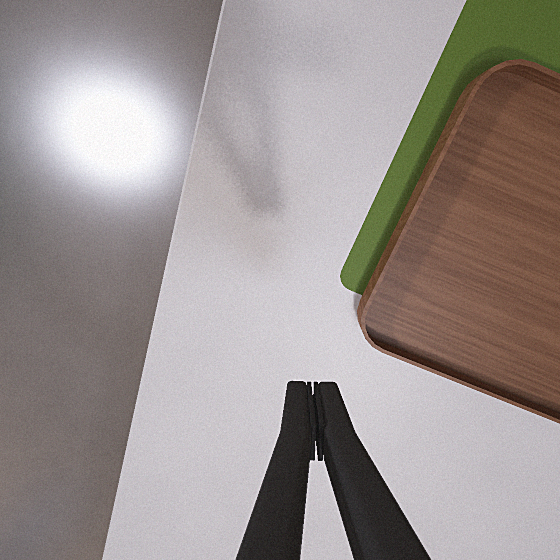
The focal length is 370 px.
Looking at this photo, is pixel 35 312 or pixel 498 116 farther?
pixel 35 312

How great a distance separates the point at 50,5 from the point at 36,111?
0.210 m

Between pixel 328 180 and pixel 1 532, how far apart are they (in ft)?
4.920

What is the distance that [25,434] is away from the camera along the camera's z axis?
102.4 cm

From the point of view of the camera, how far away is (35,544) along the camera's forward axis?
1.124m

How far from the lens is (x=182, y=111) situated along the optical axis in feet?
2.602

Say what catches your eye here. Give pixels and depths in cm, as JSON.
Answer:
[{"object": "tray", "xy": [482, 247], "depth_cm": 22.6}]

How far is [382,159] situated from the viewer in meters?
0.219

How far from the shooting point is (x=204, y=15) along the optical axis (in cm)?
74.6

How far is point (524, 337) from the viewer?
23.9cm

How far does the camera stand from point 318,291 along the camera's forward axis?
24.1 centimetres

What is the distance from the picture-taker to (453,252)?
0.747 ft

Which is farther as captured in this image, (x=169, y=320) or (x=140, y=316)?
(x=140, y=316)

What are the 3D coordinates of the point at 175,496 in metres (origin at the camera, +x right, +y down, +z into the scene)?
(-0.082, 0.170, 0.289)

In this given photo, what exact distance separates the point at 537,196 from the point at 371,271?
0.343 ft

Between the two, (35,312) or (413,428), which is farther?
(35,312)

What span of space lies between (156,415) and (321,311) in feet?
0.475

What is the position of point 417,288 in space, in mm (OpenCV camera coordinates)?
(87, 5, 234)
